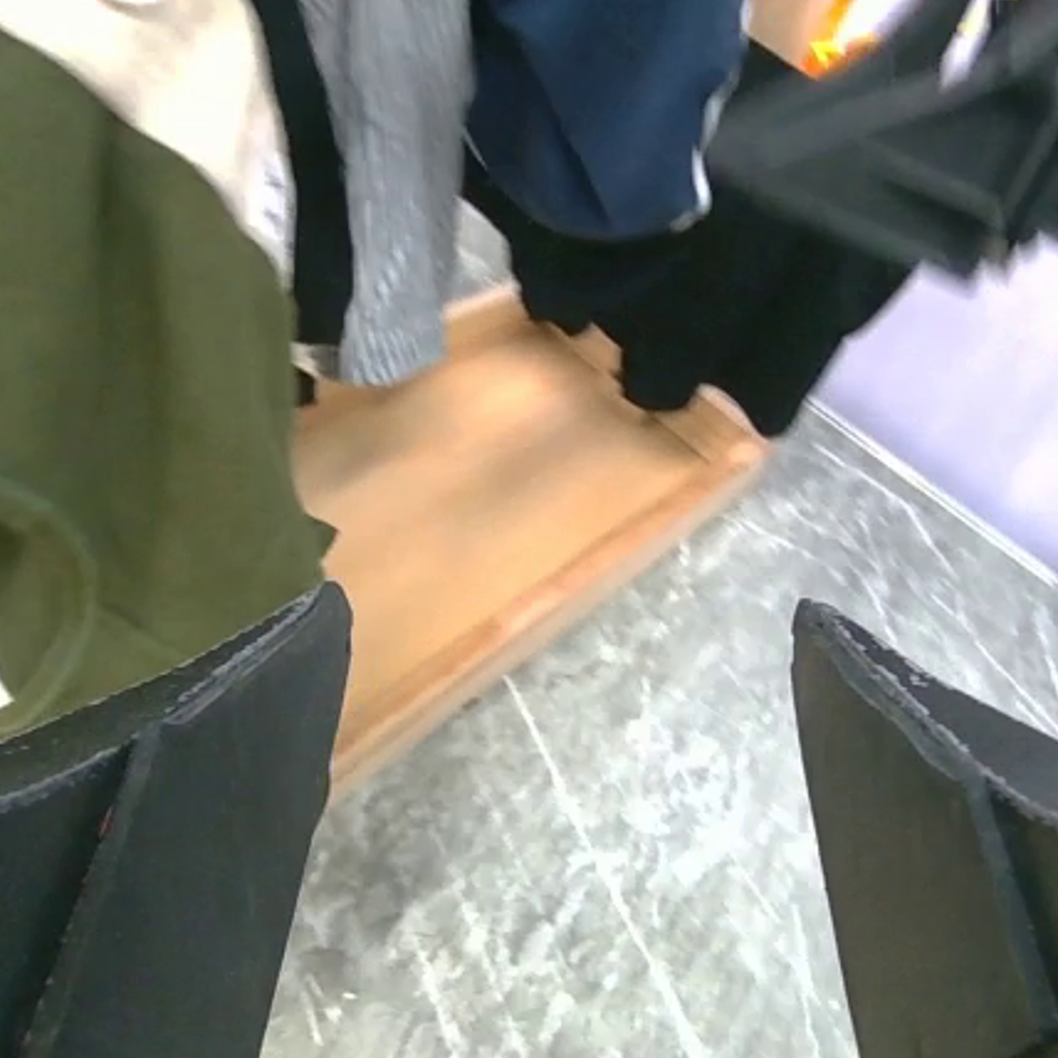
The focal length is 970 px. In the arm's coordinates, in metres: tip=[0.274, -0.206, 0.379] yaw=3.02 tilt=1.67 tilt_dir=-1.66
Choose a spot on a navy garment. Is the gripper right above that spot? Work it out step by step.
Navy garment: pixel (606, 25)
Going straight down, the gripper lands: below the picture
Gap right in the picture: about 0.005 m
Gap up in the picture: about 0.328 m
Picture right, in the arm's axes = (cos(yaw), sin(yaw)) = (cos(3.02), sin(3.02)) = (-0.993, 0.121)
Picture up, in the arm's axes = (-sin(yaw), cos(yaw)) = (-0.121, -0.993)
Move = gap right * picture right + gap up * picture up = 0.005 * (-0.993, 0.121) + 0.328 * (-0.121, -0.993) = (-0.045, -0.325) m
New position = tip + move = (0.274, -0.206) + (-0.045, -0.325) = (0.229, -0.531) m
Length of the move = sqrt((-0.045)^2 + (-0.325)^2) = 0.328 m
Lined up (within 0.02 m)? 0.328 >= 0.02, so no
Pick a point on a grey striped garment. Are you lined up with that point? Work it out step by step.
Grey striped garment: pixel (381, 8)
Going straight down, the gripper lands: below the picture
Gap right in the picture: about -0.078 m
Gap up in the picture: about 0.273 m
Picture right, in the arm's axes = (cos(yaw), sin(yaw)) = (cos(3.02), sin(3.02)) = (-0.993, 0.121)
Picture up, in the arm's axes = (-sin(yaw), cos(yaw)) = (-0.121, -0.993)
Move = gap right * picture right + gap up * picture up = -0.078 * (-0.993, 0.121) + 0.273 * (-0.121, -0.993) = (0.044, -0.281) m
New position = tip + move = (0.274, -0.206) + (0.044, -0.281) = (0.318, -0.487) m
Length of the move = sqrt(0.044^2 + (-0.281)^2) = 0.284 m
Lined up (within 0.02 m)? 0.284 >= 0.02, so no
